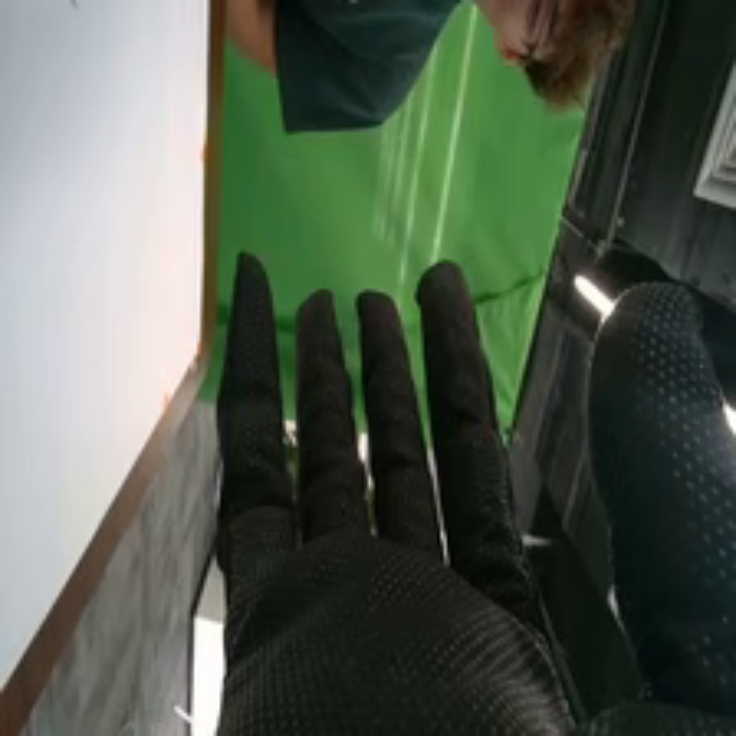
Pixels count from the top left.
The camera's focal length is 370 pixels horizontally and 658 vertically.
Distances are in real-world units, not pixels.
How far is the spot at pixel column 356, row 182 away from the spot at pixel column 395, row 294?

Roughly 0.29 meters.

In this picture, how far from the camera is the spot at pixel column 146, row 464?

About 0.37 meters from the camera.

The spot at pixel column 251, row 90 is it farther from camera than the spot at pixel column 67, row 307? Yes or no?

yes

Report the depth value at the spot at pixel column 356, row 182.

1.39 meters or so.

Less than 2 meters between the lens and the spot at pixel column 395, row 294? Yes or no?

yes

